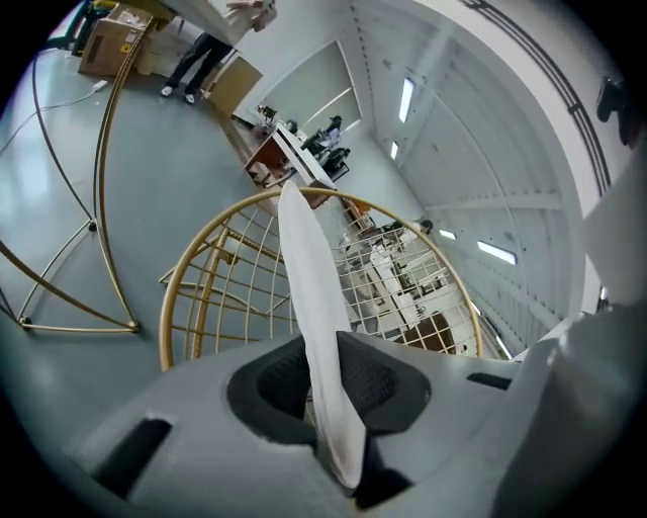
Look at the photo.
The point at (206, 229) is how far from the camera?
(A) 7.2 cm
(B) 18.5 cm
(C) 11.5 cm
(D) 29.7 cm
B
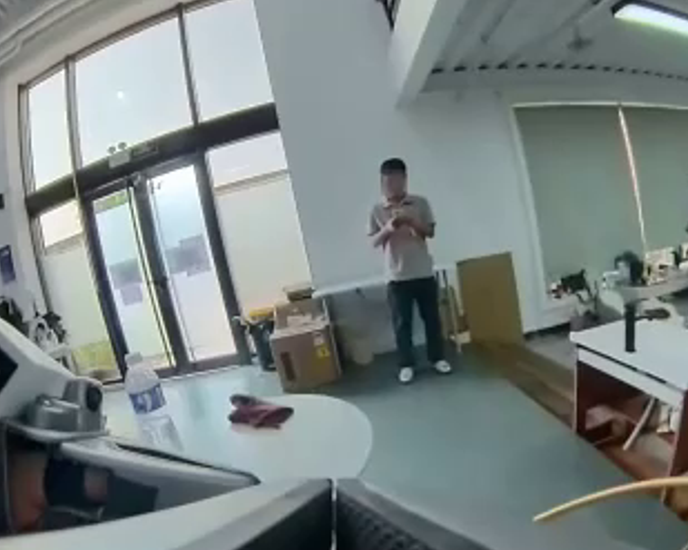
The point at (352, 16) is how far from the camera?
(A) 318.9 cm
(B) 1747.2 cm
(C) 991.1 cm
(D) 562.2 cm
A
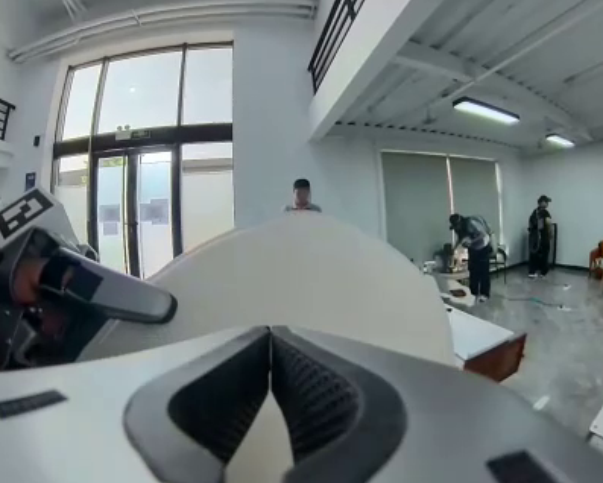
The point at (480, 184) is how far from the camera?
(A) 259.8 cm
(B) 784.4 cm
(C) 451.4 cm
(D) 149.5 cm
C
